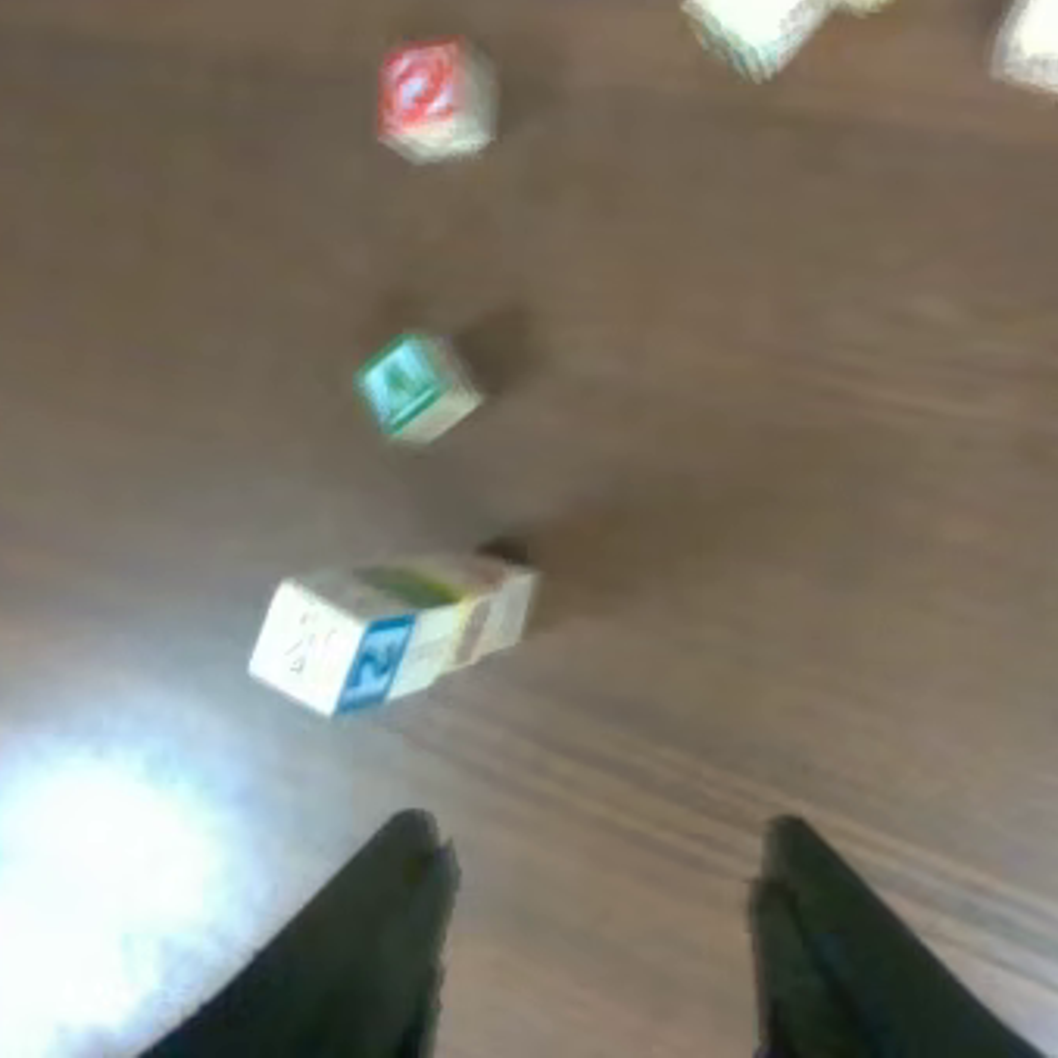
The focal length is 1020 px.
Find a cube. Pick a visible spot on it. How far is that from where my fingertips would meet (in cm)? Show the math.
Where the fingertips would meet: pixel (591, 864), depth: about 9.5 cm
Cube: pixel (438, 85), depth: about 37.7 cm
Ahead = object depth - fingertip depth = 37.7 - 9.5 = 28.2 cm
Right of the fingertips: about -5.8 cm
Down from the fingertips: about -18.7 cm
Total distance = sqrt(ahead^2 + right^2 + down^2) = sqrt(28.2^2 + (-5.8)^2 + (-18.7)^2) = 34.3 cm
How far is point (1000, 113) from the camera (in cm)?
34.0
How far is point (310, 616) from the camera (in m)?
0.282
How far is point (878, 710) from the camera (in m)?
0.348
